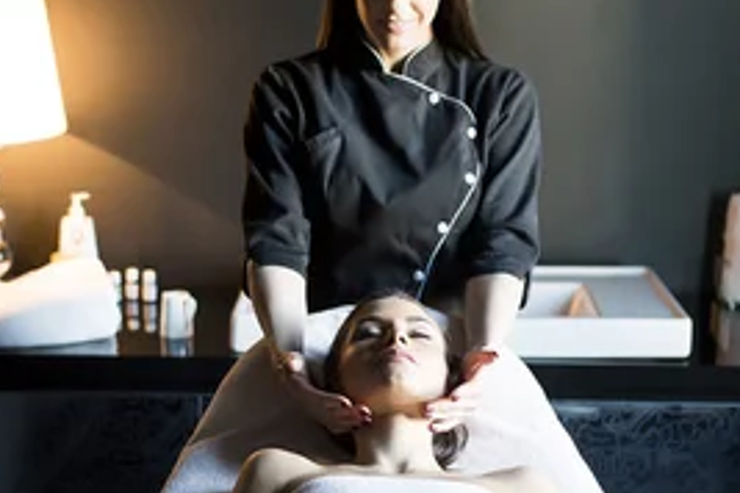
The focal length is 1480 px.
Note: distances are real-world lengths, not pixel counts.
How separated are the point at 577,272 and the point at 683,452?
502 millimetres

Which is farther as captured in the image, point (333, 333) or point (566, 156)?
point (566, 156)

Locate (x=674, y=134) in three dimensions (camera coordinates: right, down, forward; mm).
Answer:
(582, -214, 2836)

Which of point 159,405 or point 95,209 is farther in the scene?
point 95,209

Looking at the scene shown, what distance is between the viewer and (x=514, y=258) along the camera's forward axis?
1.98 metres

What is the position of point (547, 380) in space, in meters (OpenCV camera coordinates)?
(0.29, 0.22, 2.39)

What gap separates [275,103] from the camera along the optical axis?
1.97 m

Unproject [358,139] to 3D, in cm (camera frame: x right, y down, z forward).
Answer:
(-1, -14, 197)

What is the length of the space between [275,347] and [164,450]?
0.65 m

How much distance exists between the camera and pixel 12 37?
8.36 ft

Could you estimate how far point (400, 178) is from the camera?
1.97 meters

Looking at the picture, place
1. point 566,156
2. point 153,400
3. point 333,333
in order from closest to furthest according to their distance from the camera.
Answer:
point 333,333 → point 153,400 → point 566,156

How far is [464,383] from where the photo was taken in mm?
1756

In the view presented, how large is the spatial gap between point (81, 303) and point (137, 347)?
4.6 inches

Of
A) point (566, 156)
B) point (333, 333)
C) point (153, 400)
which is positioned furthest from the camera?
point (566, 156)

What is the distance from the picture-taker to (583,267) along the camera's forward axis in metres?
2.85

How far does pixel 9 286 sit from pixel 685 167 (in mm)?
1282

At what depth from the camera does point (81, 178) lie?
113 inches

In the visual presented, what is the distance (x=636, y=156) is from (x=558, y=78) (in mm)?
211

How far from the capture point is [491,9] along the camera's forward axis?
9.21 feet

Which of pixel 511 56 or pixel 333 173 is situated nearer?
pixel 333 173

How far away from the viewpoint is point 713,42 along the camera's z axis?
280cm

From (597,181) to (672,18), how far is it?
1.09 ft
